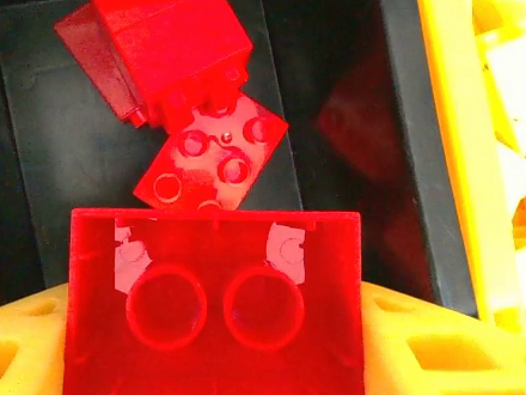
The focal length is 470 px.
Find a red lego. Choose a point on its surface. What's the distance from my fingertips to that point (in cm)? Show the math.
Where the fingertips would meet: at (215, 309), depth: about 9.4 cm
Red lego: at (215, 314), depth: about 7.3 cm
Ahead = object depth - fingertip depth = 7.3 - 9.4 = -2.1 cm
Right of the fingertips: about 0.0 cm
Down from the fingertips: about -0.7 cm
Total distance = sqrt(ahead^2 + right^2 + down^2) = sqrt((-2.1)^2 + 0.0^2 + (-0.7)^2) = 2.2 cm
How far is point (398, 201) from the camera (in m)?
0.114
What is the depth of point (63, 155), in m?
0.166
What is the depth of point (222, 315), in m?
0.073
